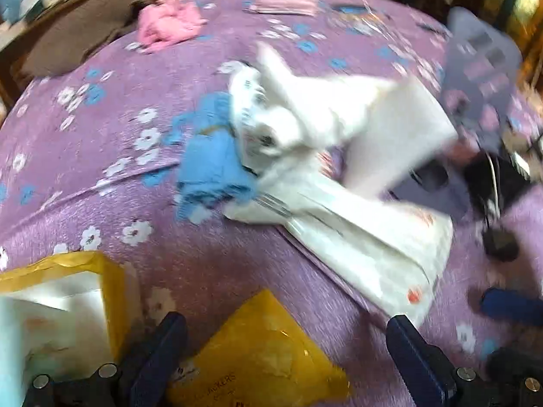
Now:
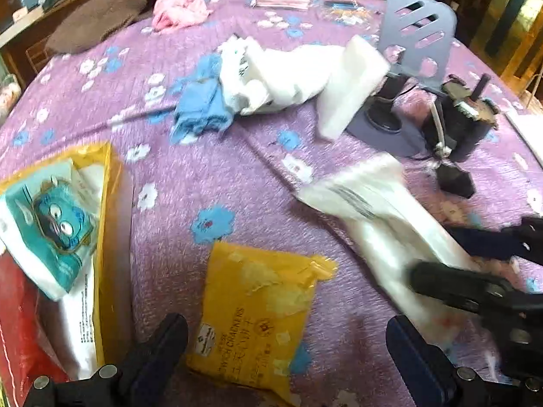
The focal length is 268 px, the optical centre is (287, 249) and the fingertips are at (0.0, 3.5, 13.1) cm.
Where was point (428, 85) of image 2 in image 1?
[488, 142]
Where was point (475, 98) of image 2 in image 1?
[529, 149]
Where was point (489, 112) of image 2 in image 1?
[536, 160]
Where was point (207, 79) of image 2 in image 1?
[216, 129]
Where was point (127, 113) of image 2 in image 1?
[116, 175]
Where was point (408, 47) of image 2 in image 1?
[471, 93]
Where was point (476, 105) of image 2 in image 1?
[530, 158]
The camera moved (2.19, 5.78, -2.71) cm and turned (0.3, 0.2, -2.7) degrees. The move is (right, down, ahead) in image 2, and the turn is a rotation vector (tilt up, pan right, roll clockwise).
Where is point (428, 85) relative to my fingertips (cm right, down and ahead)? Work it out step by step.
Same point in image 1: (488, 142)
Lens distortion: too large to triangulate
Depth by eye ≈ 14.6 cm
Right of the camera ≈ 10.1 cm
Down from the camera ≈ -11.8 cm
From the fingertips = (right, down, depth) − fingertips = (10.1, -11.8, 14.6) − (0.0, 3.5, 13.1) = (10.1, -15.3, 1.5) cm
Between the fingers? no
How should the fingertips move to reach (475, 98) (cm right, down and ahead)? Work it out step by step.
Same point in image 1: (529, 149)
Lens distortion: too large to triangulate
Depth by eye ≈ 14.8 cm
Right of the camera ≈ 15.0 cm
Down from the camera ≈ -12.1 cm
From the fingertips = (right, down, depth) − fingertips = (15.0, -12.1, 14.8) − (0.0, 3.5, 13.1) = (15.0, -15.6, 1.7) cm
Between the fingers? no
